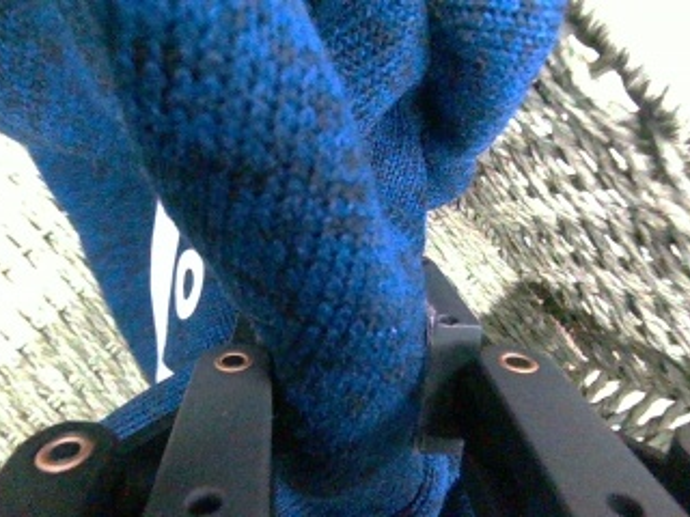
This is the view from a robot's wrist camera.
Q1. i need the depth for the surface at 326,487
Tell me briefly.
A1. Around 8.0 cm.

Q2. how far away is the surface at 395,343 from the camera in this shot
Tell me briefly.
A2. Estimated at 7.2 cm.

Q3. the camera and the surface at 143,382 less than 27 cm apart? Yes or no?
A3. yes

